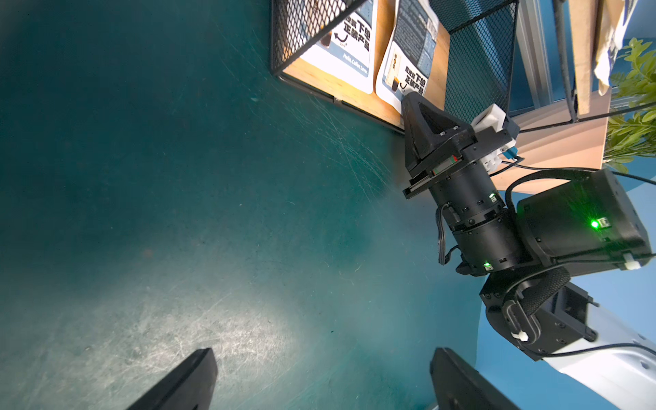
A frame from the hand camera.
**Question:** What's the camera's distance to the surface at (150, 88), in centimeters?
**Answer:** 13.5 cm

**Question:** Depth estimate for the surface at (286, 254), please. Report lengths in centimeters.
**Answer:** 20.5 cm

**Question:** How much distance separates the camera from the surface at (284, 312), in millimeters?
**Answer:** 210 mm

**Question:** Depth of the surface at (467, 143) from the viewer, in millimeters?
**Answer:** 214 mm

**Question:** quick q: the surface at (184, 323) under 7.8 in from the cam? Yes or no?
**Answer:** yes

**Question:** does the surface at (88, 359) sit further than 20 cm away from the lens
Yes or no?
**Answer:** no

